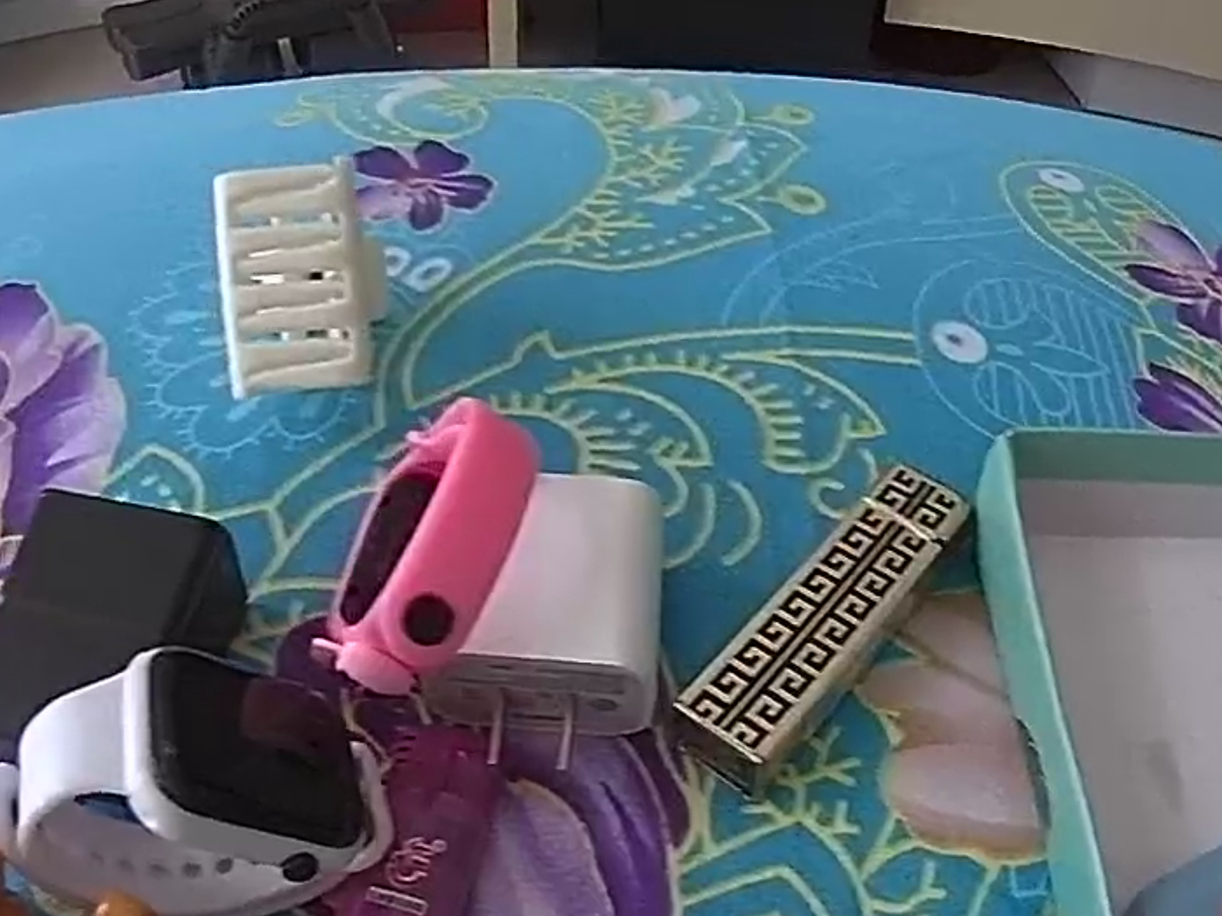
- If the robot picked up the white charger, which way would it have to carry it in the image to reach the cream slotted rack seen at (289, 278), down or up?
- up
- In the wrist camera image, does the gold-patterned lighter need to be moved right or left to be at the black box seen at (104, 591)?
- left
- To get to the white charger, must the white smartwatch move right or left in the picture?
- right
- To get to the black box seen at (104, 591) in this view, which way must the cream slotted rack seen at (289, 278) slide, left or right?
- left
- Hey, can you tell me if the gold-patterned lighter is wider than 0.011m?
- yes
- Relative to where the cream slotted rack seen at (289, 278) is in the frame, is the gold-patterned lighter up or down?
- down
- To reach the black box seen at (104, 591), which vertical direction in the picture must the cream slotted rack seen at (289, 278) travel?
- down
